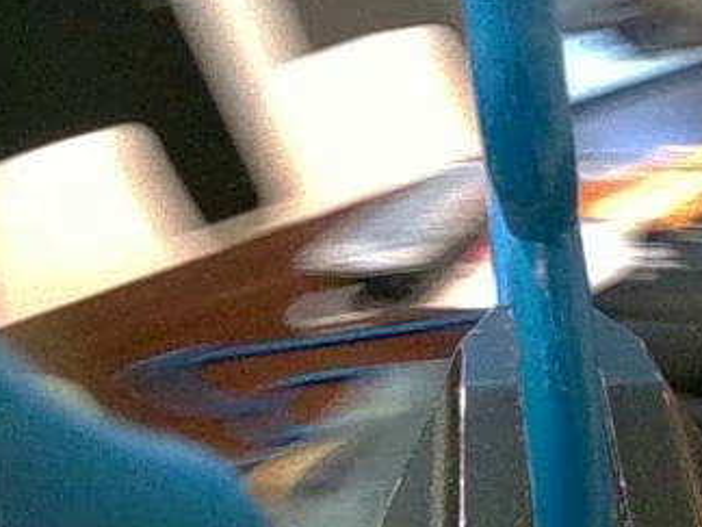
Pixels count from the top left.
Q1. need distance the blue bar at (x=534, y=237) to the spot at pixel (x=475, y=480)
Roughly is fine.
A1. about 1in

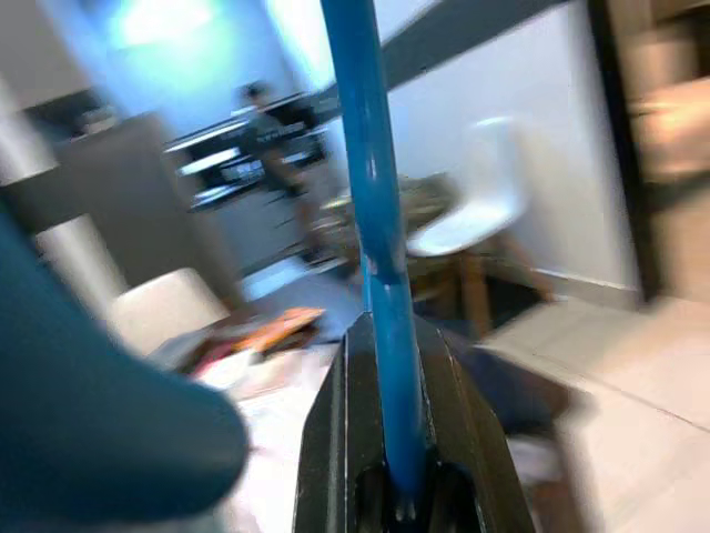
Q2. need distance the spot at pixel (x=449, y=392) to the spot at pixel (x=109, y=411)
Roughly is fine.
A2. about 2in

